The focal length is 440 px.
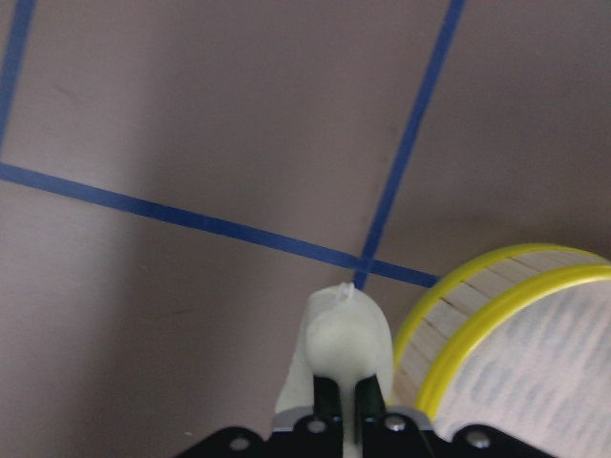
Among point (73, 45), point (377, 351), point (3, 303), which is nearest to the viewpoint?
point (377, 351)

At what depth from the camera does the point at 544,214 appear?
320 mm

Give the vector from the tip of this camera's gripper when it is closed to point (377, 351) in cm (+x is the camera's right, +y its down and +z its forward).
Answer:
(1.3, -1.3, 0.1)

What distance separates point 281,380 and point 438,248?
14.6 centimetres

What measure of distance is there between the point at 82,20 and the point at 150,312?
7.11 inches

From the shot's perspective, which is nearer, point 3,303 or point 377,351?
point 377,351

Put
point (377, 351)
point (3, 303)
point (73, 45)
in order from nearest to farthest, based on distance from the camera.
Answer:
point (377, 351)
point (73, 45)
point (3, 303)

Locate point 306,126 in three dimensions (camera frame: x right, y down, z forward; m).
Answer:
(-0.002, -0.065, 0.283)

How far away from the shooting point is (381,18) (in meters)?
0.277

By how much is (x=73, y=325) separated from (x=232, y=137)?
0.159 m

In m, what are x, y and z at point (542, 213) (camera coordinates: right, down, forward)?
(0.169, -0.011, 0.319)

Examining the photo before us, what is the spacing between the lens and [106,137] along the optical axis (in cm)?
26.6

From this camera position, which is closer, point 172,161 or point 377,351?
point 377,351

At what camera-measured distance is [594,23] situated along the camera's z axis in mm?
299

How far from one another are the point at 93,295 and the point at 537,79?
0.328 metres

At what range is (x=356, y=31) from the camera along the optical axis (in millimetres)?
276

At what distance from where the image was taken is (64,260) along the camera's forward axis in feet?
0.904

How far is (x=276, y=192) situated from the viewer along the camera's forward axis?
28.8 cm

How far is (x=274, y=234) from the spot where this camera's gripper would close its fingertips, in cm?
14.7

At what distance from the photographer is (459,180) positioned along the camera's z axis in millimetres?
306

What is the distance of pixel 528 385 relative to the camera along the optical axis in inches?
12.30

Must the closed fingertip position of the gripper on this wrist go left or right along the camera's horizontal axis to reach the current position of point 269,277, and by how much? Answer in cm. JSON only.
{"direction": "left", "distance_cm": 3.9}

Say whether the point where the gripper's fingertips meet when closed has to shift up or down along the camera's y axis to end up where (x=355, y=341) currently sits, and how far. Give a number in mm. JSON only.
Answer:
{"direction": "up", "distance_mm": 18}

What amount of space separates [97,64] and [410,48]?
7.55 inches

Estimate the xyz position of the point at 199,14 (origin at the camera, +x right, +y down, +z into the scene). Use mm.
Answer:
(-65, -127, 261)

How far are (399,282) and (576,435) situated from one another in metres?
0.179

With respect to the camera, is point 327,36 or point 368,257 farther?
point 368,257
